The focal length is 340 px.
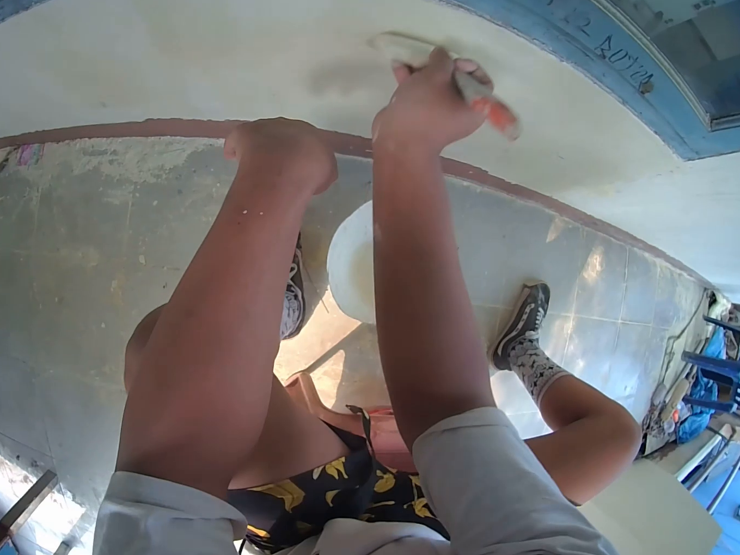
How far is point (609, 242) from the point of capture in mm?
910

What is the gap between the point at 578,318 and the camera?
898 millimetres

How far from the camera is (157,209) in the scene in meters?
0.596

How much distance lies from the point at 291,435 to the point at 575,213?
0.875m

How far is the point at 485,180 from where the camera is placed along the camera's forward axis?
0.735 metres

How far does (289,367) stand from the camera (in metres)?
0.687

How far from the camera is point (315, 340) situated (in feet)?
2.295

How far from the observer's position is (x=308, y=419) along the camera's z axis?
0.335 metres

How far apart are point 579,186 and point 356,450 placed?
66.6 cm

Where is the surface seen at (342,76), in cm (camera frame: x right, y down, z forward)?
(-2.8, -26.8, 38.6)

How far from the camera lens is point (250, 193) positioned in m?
0.183

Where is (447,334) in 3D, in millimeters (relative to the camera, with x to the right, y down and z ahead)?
(58, 41, 243)

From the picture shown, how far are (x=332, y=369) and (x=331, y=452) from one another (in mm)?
371

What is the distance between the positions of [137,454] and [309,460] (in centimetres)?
20.8

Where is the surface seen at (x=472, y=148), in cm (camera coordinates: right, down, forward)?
(19.1, -23.3, 55.9)

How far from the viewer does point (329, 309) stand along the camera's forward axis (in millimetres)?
708

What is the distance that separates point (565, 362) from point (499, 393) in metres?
0.255

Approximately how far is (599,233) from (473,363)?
0.954 metres
